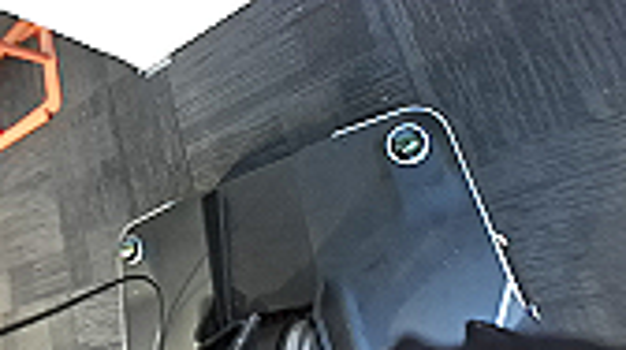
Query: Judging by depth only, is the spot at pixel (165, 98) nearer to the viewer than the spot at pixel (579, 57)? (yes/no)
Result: no
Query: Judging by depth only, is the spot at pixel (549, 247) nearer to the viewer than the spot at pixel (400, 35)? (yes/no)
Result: yes
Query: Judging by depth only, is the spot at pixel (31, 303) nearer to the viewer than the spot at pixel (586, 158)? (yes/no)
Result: no
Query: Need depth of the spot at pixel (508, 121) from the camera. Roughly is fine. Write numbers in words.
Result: six hundred twenty-six millimetres
